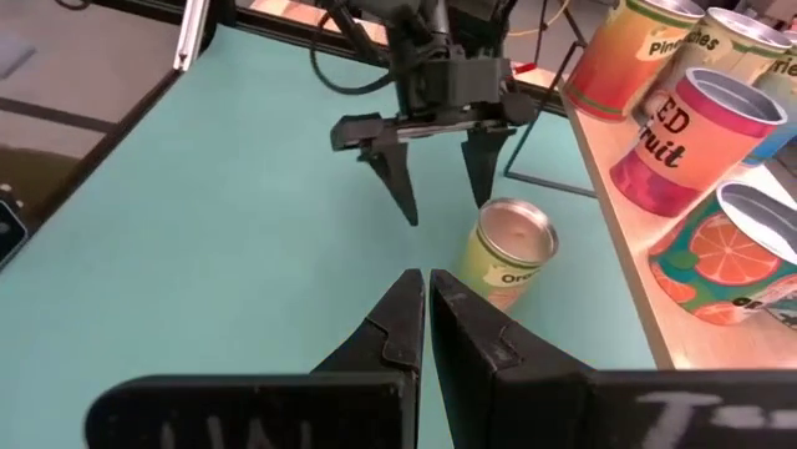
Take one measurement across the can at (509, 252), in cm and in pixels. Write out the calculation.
True size: about 5.7 cm
Edges: (475, 226), (535, 272)
Size in the image = sqrt((535 - 475)^2 + (272 - 226)^2) = 76 px
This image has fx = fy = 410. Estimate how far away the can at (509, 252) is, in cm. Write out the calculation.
Distance = focal length * true size / size in the image = 410 * 5.7 / 76 = 30.8 cm
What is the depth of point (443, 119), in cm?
33.9
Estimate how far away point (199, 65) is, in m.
0.545
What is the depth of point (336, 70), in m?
0.609
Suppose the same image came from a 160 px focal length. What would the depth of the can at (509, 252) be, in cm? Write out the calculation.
Distance = focal length * true size / size in the image = 160 * 5.7 / 76 = 12.0 cm
